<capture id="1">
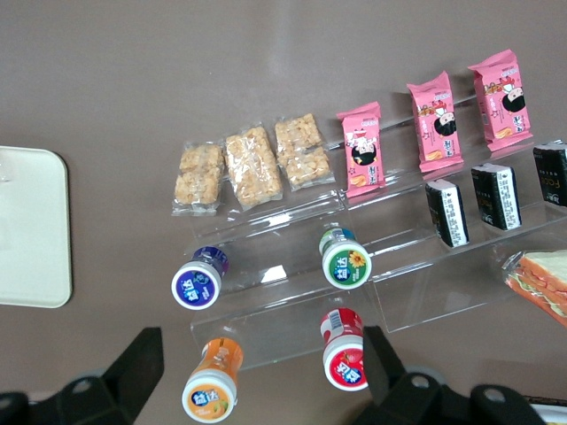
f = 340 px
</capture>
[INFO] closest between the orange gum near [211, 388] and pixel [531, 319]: orange gum near [211, 388]
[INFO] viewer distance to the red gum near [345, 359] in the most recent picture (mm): 342
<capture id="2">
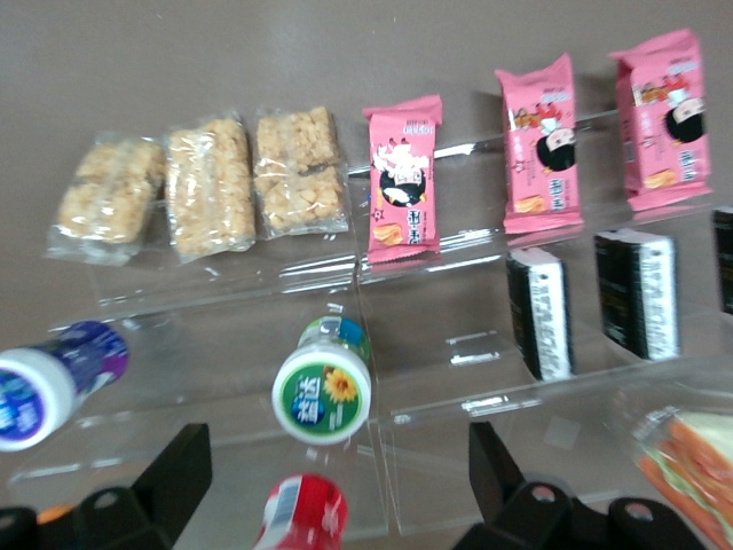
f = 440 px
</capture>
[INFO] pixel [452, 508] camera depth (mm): 434
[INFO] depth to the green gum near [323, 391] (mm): 244
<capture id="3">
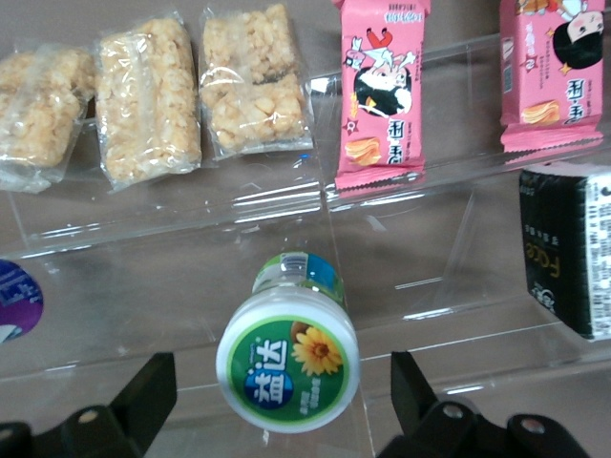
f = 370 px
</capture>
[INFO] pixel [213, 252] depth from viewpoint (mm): 299
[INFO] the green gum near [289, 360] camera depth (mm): 135
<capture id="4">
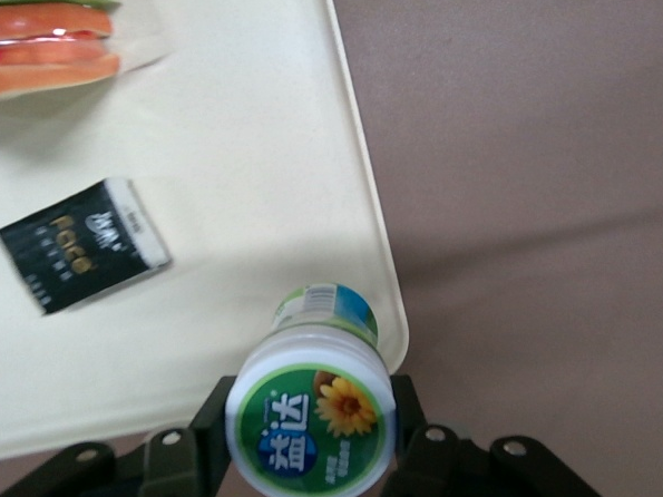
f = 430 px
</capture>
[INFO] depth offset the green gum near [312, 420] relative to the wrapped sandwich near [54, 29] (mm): -70
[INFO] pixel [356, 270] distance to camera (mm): 250
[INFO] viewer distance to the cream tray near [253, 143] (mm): 240
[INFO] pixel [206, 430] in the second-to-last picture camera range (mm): 328
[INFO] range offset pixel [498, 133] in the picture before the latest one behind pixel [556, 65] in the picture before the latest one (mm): 67
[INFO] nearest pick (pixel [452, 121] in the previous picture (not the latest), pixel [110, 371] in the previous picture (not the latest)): pixel [452, 121] in the previous picture (not the latest)
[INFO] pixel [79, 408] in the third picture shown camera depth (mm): 328
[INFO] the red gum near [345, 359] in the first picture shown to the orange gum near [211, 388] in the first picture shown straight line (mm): 141
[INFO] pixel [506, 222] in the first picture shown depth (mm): 404
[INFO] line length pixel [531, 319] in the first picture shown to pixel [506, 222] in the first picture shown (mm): 285
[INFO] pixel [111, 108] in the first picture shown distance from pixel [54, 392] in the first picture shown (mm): 521
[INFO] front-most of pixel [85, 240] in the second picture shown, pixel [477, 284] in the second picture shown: pixel [85, 240] in the second picture shown
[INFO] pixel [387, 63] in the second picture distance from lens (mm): 373
